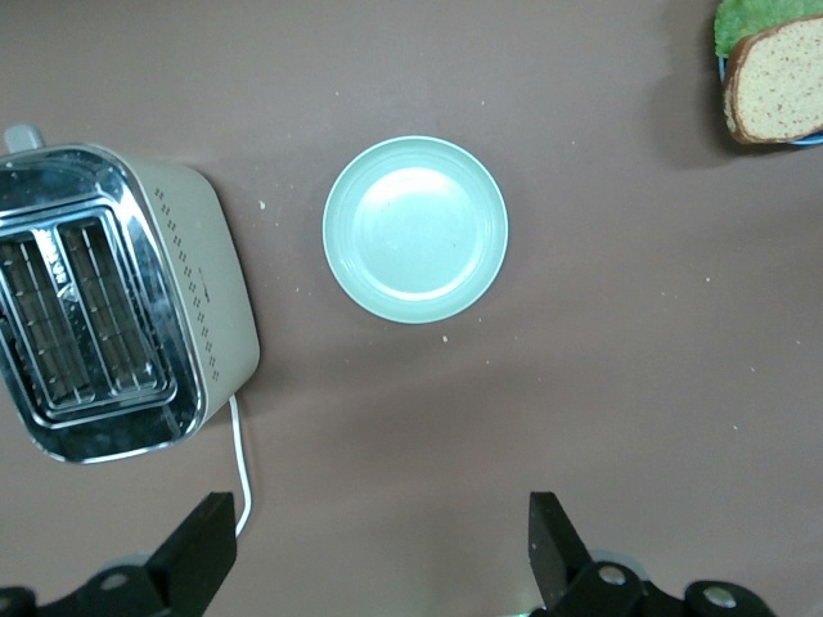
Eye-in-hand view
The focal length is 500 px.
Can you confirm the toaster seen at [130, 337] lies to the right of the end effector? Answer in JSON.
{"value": false}

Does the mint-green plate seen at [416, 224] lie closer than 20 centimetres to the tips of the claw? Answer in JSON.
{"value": false}

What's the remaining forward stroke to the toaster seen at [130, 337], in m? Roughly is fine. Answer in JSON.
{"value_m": 0.26}

